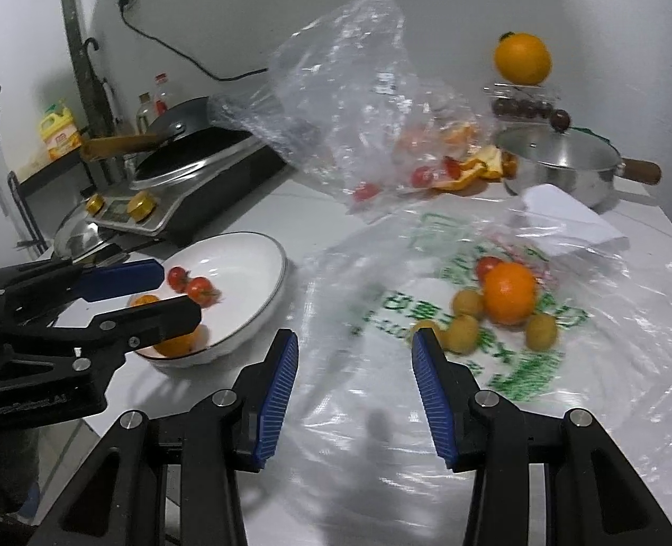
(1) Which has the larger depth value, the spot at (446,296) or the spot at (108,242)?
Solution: The spot at (108,242)
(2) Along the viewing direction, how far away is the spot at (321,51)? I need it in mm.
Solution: 323mm
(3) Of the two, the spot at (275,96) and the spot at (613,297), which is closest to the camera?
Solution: The spot at (613,297)
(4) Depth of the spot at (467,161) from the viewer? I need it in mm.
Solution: 387mm
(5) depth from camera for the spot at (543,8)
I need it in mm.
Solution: 346mm
